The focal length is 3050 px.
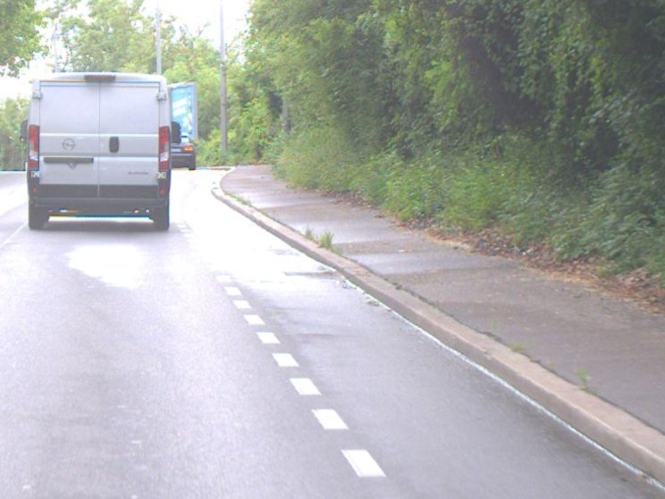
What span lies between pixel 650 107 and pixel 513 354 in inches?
303

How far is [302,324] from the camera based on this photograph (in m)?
23.4

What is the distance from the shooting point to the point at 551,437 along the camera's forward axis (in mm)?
15377

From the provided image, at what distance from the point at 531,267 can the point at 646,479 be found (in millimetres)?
15465

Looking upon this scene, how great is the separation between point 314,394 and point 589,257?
11.3 metres

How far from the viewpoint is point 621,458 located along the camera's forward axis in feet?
47.2

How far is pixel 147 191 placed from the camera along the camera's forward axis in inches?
1665

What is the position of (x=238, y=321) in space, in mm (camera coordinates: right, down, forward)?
(-738, 554, 23858)

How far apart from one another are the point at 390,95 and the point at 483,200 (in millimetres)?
17455

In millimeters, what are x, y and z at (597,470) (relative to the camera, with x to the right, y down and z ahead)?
(1217, 1006, 14186)

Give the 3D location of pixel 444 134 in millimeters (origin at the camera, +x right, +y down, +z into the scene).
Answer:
(1748, -1796, 47833)

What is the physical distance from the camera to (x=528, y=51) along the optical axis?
33027mm

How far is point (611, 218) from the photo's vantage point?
29.1 meters

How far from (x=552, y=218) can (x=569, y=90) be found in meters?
1.53

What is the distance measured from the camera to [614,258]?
92.8 feet

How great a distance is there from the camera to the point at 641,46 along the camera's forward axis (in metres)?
25.8

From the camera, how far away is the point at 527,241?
32838mm
